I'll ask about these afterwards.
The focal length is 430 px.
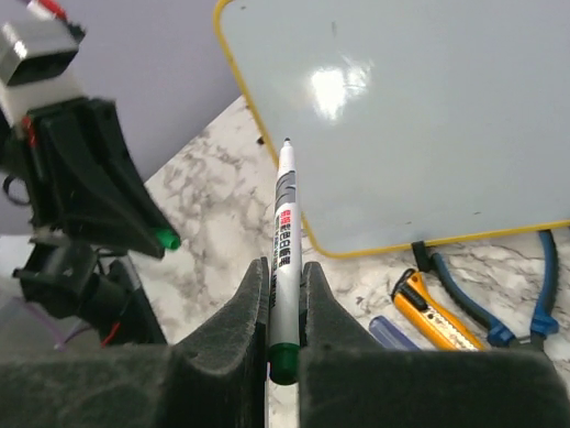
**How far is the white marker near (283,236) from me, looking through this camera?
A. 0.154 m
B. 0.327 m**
A. 0.154 m

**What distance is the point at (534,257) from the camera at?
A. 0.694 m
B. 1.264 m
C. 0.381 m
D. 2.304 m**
C. 0.381 m

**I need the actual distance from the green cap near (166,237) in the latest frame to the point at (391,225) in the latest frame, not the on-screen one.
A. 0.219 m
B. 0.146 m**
A. 0.219 m

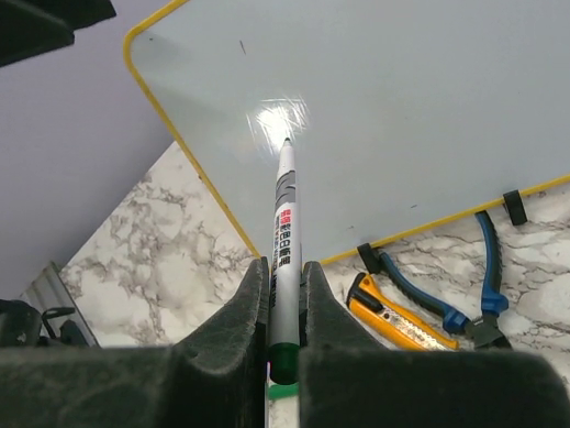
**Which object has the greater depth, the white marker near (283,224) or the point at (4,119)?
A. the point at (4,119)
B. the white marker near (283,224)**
A. the point at (4,119)

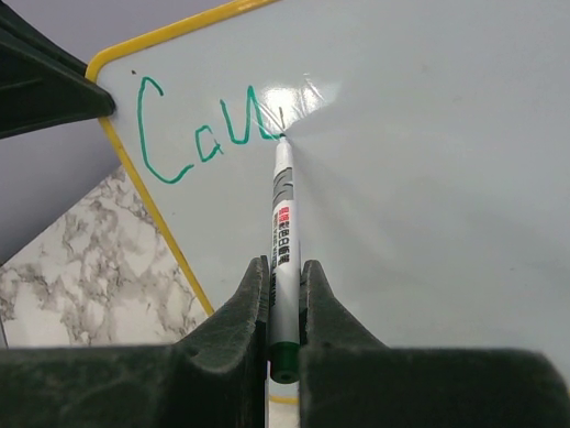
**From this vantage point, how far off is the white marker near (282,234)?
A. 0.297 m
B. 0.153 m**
B. 0.153 m

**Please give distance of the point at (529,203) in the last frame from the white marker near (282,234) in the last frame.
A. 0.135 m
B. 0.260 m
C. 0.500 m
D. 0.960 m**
A. 0.135 m

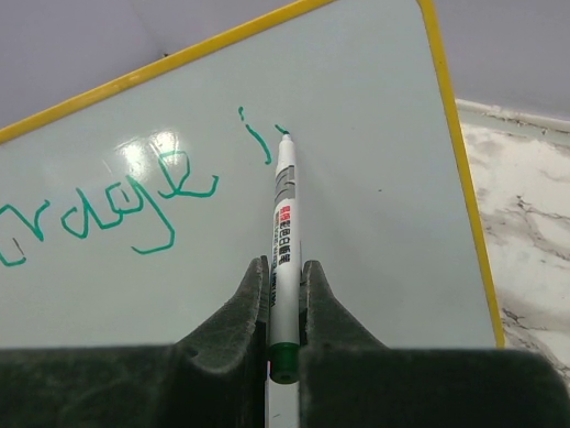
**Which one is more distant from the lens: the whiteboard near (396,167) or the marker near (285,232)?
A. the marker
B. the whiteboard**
B. the whiteboard

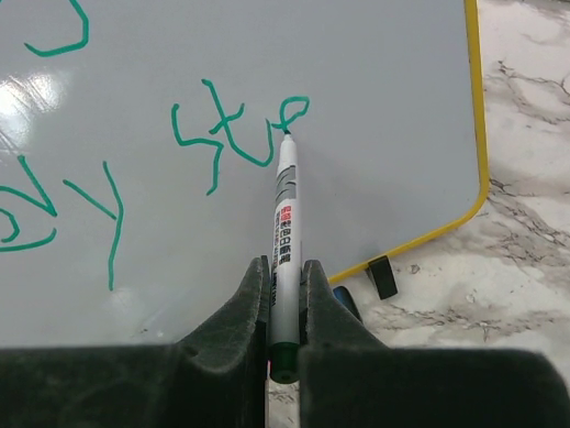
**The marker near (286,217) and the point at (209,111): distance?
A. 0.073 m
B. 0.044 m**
A. 0.073 m

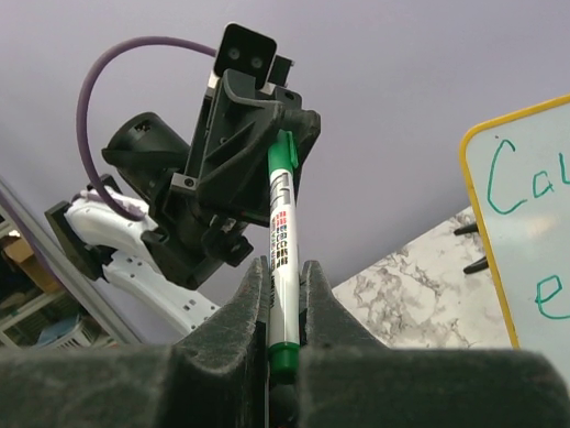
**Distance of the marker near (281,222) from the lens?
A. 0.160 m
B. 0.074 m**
A. 0.160 m

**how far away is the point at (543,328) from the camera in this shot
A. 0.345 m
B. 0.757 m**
A. 0.345 m

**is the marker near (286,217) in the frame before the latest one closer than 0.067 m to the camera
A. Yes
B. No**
B. No

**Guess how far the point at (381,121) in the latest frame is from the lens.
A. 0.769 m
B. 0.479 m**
A. 0.769 m

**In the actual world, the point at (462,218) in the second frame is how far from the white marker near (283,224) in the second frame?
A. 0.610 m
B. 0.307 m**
B. 0.307 m

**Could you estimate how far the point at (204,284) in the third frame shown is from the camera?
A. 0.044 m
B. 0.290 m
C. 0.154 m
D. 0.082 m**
B. 0.290 m

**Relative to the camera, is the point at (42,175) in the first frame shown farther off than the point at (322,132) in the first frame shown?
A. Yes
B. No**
B. No

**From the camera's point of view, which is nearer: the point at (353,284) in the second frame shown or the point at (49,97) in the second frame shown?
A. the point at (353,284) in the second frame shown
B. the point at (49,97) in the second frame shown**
A. the point at (353,284) in the second frame shown

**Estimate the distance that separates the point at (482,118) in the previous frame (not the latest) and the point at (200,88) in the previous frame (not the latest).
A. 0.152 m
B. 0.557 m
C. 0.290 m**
A. 0.152 m

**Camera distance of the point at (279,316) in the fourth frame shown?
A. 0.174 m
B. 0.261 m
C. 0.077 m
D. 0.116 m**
D. 0.116 m

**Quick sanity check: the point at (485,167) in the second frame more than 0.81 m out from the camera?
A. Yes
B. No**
B. No

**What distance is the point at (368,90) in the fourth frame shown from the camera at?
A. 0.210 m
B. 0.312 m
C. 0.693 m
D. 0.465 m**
A. 0.210 m

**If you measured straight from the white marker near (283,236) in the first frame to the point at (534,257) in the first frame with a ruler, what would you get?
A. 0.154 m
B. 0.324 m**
B. 0.324 m

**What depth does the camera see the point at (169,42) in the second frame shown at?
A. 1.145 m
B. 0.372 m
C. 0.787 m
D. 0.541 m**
B. 0.372 m

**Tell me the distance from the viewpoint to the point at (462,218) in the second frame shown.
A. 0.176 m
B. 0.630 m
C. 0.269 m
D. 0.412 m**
D. 0.412 m

